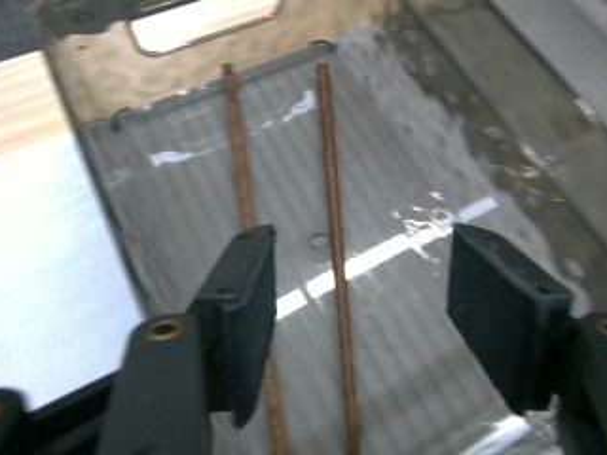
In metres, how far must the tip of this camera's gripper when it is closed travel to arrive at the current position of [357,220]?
0.11

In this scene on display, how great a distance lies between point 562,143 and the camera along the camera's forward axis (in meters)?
0.18

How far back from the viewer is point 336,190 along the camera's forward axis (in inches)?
9.06

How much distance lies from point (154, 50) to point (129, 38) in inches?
0.56

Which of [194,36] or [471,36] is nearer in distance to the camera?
[471,36]

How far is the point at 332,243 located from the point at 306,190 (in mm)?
35

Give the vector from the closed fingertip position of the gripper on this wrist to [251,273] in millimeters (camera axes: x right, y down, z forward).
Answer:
(-27, 2, -30)

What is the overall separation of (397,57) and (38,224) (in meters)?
0.22

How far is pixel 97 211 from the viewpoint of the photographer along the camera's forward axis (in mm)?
230

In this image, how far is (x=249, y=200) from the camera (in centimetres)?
22.8

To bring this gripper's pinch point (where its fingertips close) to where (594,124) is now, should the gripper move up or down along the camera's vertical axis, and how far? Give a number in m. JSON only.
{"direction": "up", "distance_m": 0.051}

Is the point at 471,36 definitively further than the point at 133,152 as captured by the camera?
No

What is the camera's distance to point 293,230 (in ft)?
0.73

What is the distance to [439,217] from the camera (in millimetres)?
224

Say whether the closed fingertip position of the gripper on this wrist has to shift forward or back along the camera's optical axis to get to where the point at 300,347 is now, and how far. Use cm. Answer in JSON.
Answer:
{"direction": "forward", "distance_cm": 8.5}

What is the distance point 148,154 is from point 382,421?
0.19m

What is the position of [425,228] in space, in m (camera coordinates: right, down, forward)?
(0.067, 0.001, 0.222)

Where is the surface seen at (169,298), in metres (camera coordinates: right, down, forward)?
(-0.064, 0.035, 0.203)

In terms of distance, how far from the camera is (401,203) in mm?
228

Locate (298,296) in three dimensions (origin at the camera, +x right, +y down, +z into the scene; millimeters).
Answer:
(-2, 35, 208)

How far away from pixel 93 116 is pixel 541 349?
0.701 ft

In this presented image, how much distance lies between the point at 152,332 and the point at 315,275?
147 millimetres

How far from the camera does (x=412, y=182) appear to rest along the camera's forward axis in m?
0.23

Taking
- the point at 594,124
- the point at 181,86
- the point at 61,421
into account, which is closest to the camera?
the point at 61,421

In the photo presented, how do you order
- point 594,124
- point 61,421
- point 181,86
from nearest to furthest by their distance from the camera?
point 61,421 → point 594,124 → point 181,86

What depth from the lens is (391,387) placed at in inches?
7.50
